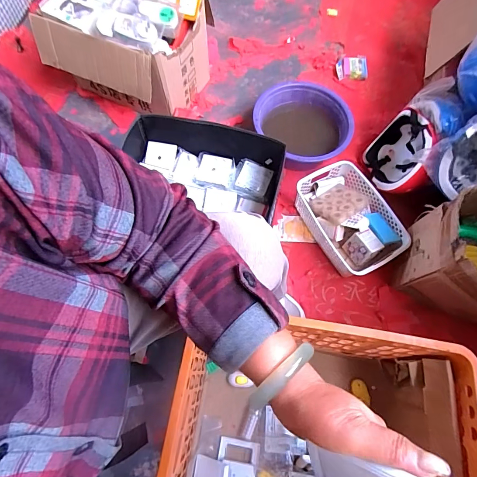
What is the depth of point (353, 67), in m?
1.127
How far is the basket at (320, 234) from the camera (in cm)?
85.7
